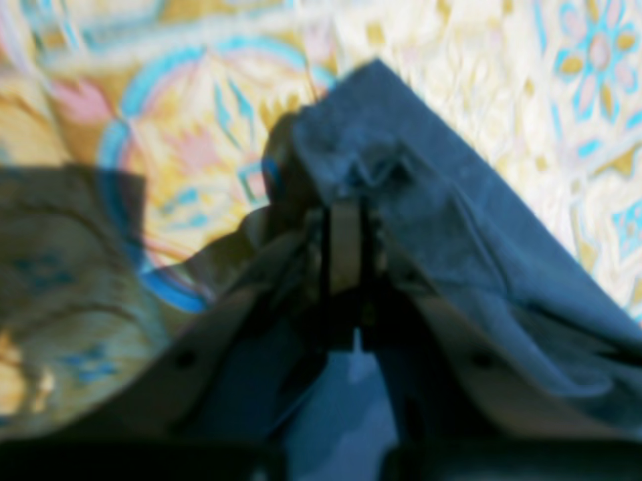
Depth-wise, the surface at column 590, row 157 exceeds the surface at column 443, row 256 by 1.0 inches.
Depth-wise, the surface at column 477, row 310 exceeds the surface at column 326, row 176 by 1.1 inches.
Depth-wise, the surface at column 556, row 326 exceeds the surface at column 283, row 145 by 1.7 inches.
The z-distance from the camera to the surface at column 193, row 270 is 4.5 inches.
